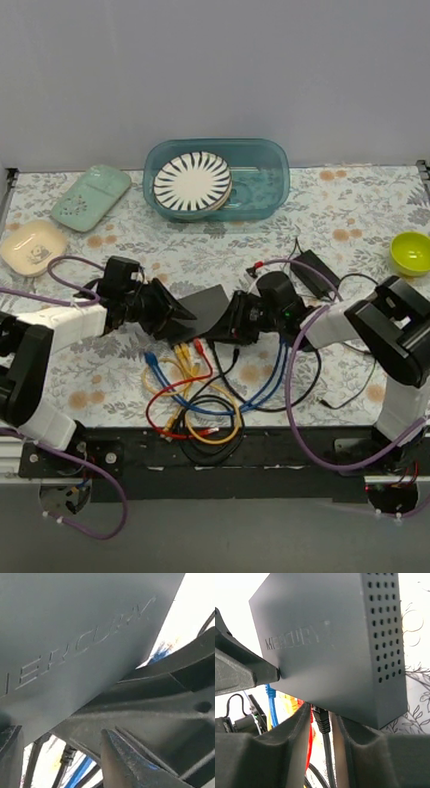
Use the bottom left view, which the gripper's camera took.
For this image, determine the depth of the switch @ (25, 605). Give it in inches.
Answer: Its depth is about 4.2 in.
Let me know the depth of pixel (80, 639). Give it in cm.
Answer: I'd estimate 14.6 cm.
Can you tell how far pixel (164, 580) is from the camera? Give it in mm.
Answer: Roughly 178 mm.
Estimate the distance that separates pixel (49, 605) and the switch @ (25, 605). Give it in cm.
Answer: It's about 1.2 cm.
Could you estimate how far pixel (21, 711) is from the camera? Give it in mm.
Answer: Roughly 141 mm from the viewpoint.
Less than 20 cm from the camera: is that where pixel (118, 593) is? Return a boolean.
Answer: True
